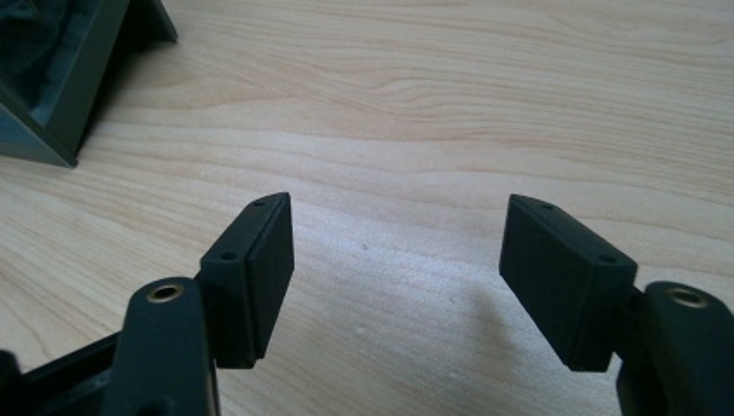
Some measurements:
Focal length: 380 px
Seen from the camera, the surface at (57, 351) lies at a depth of 122 millimeters.
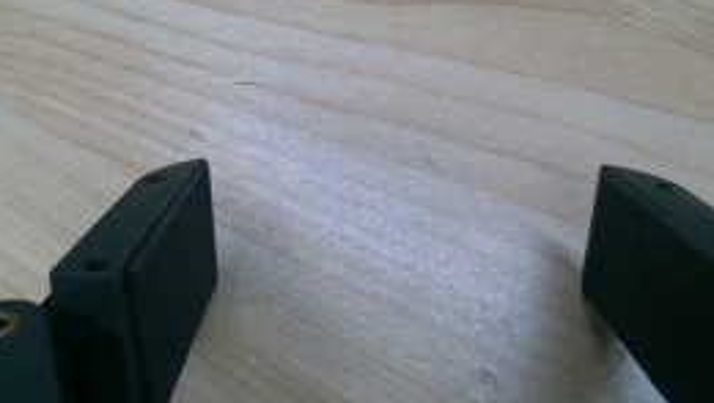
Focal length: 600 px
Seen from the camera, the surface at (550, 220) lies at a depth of 113 millimeters.
